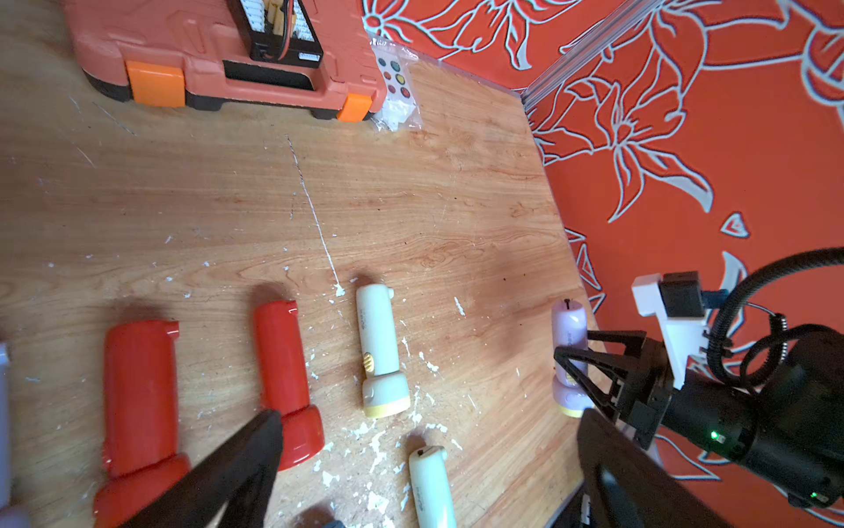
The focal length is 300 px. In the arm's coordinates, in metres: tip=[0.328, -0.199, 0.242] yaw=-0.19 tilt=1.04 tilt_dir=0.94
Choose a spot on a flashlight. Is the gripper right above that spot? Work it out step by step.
Flashlight: at (385, 383)
Where the gripper would land: (286, 406)
Offset right in the image ≈ 0.083 m
Offset up in the image ≈ 0.018 m
Image right, in the arm's axes = (cos(yaw), sin(yaw)) = (cos(-0.19), sin(-0.19)) = (0.982, -0.189)
Image up, in the arm's axes = (-sin(yaw), cos(yaw)) = (0.189, 0.982)
Move = offset right × image right + offset up × image up = 0.083 × (0.982, -0.189) + 0.018 × (0.189, 0.982) = (0.085, 0.002) m
Target = tip + move = (0.328, -0.199) + (0.085, 0.002) = (0.413, -0.197) m
Length of the move = √(0.085² + 0.002²) = 0.085 m
Lined up (within 0.02 m)? 0.085 ≥ 0.02, so no
